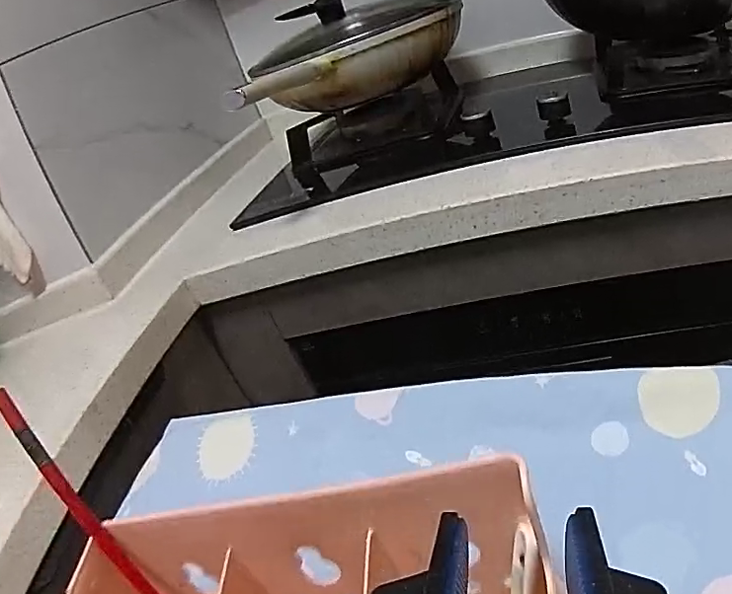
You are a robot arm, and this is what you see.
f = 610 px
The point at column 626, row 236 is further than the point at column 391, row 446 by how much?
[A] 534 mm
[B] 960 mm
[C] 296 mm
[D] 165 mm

[D]

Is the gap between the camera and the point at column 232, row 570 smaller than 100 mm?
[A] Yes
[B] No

[B]

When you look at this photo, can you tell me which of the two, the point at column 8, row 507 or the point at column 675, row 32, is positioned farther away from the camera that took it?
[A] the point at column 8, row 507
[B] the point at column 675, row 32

[B]

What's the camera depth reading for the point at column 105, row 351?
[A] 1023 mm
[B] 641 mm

[B]

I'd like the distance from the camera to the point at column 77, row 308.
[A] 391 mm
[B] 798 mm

[B]

